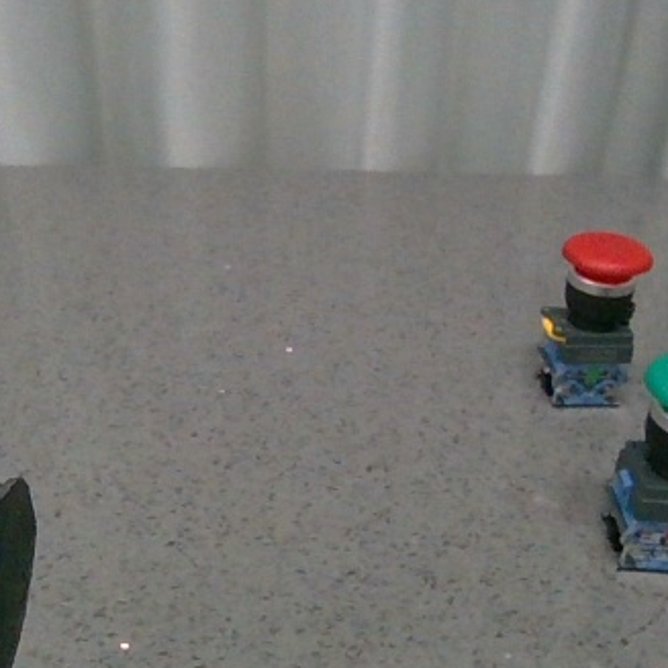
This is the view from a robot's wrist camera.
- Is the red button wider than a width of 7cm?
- no
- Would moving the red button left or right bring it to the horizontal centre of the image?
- left
